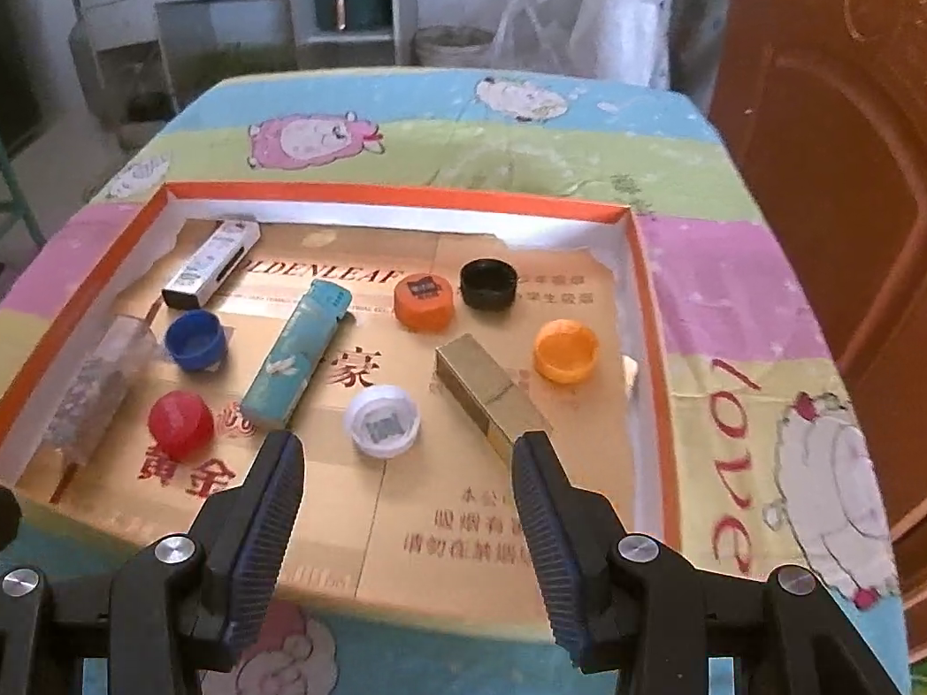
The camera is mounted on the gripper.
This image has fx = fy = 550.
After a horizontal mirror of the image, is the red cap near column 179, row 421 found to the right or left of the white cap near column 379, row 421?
Right

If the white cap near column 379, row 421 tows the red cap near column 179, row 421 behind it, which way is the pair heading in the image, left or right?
Right

